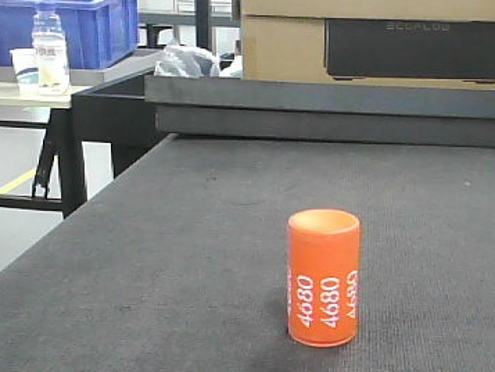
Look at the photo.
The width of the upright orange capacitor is 0.045 m.
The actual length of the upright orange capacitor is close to 0.089 m.
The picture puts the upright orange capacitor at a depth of 0.419 m.
